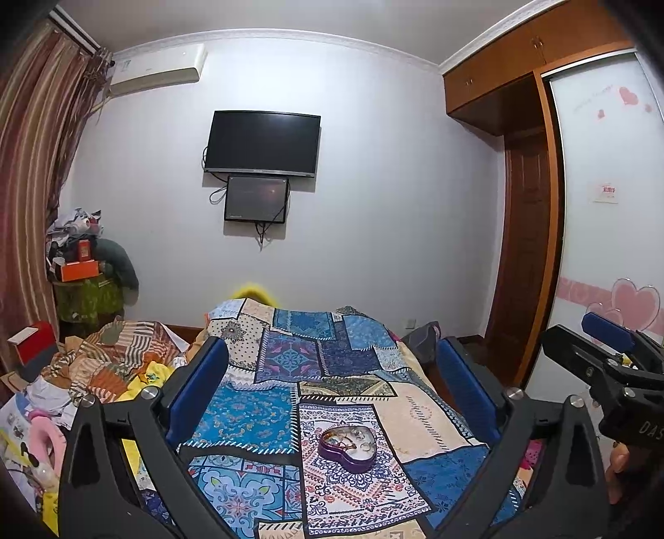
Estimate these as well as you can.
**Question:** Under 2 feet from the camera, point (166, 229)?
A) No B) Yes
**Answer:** A

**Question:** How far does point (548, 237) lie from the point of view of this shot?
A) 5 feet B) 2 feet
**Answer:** A

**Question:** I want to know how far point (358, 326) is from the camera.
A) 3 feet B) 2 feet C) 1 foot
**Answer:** A

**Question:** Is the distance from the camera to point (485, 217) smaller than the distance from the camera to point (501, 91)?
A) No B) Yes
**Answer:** A

